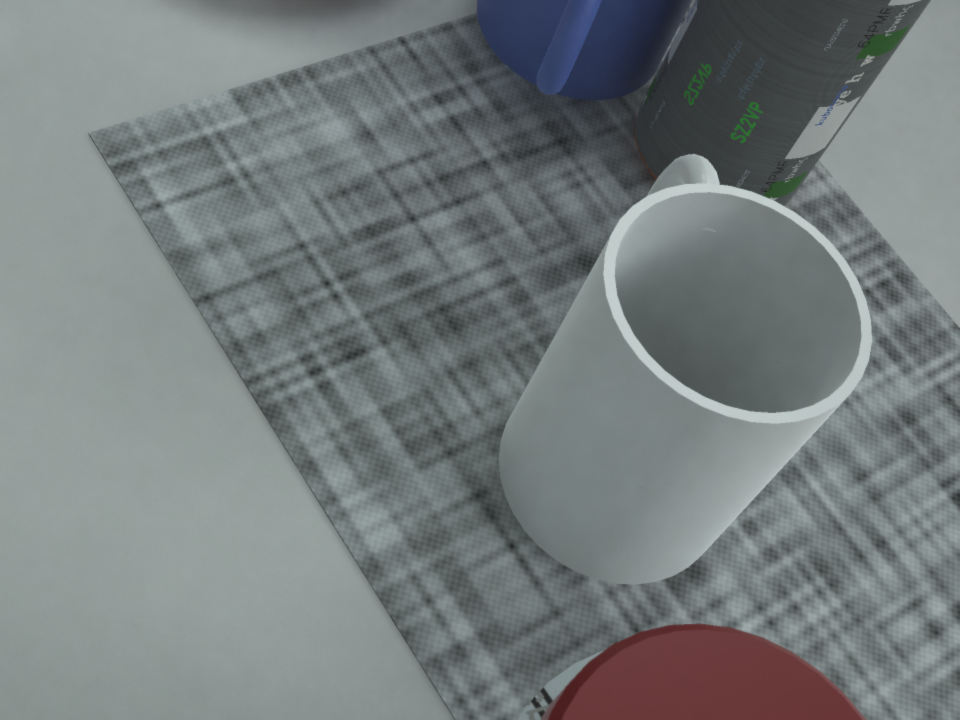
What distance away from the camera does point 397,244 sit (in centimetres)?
49.3

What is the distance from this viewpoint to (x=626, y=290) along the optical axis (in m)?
0.437

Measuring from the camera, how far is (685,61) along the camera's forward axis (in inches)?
19.67

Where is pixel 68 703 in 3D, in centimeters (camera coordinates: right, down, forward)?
(-10.8, 9.0, 38.8)

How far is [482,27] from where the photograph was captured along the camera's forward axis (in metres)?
0.554

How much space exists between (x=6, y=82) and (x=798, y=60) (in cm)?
25.8

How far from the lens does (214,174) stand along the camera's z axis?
48.9 centimetres

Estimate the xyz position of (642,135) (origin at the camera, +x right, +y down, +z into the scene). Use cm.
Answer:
(5.9, -8.1, 53.4)

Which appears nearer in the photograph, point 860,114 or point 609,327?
point 609,327

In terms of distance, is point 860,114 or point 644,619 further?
point 860,114

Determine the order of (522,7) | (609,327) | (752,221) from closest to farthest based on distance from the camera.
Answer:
1. (609,327)
2. (752,221)
3. (522,7)

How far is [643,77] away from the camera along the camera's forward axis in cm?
55.4

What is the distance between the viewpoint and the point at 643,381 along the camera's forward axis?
369 millimetres

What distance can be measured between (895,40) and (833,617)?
0.599 feet

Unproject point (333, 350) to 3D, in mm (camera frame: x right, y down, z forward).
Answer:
(-46, -3, 465)

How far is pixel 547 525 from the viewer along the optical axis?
0.437m

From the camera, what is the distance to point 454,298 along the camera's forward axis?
487 millimetres

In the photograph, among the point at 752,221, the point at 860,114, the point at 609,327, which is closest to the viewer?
the point at 609,327

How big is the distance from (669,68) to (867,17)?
83mm

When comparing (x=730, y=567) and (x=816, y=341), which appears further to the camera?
(x=730, y=567)

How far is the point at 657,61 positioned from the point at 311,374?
192 mm

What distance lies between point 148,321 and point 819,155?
0.779 ft

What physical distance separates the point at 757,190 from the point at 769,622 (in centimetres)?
15.5
